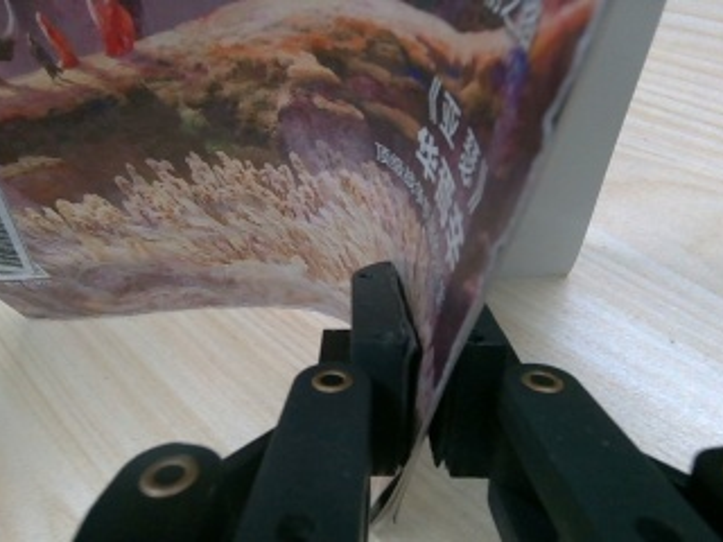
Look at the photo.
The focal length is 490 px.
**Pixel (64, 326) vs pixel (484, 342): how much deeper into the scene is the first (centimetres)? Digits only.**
10

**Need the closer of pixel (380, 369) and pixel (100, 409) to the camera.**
pixel (380, 369)

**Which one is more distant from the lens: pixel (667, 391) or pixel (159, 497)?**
pixel (667, 391)

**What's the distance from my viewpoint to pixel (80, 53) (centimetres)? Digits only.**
9

